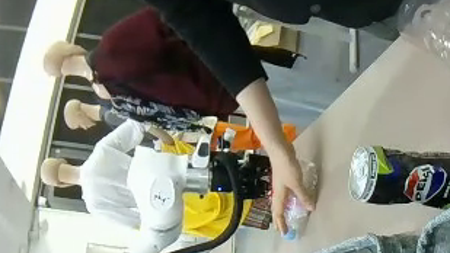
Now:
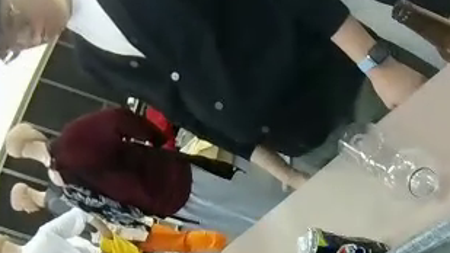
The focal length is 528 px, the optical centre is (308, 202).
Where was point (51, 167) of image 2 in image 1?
[94, 81]
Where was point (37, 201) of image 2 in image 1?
[92, 116]
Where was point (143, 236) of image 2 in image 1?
[206, 138]
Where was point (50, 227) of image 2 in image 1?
[106, 142]
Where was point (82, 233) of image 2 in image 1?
[142, 142]
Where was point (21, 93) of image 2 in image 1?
[72, 7]
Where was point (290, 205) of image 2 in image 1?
[349, 102]
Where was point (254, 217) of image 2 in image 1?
[322, 105]
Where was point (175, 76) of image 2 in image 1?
out of view
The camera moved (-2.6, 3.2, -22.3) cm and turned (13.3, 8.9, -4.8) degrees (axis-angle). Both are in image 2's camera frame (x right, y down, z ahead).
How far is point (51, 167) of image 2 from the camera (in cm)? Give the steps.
In image 1: (94, 81)
Lens distortion: too large to triangulate
Depth by eye ≈ 219.3 cm
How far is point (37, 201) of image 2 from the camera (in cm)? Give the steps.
In image 1: (92, 116)
Lens distortion: too large to triangulate
Depth by eye ≈ 293.7 cm
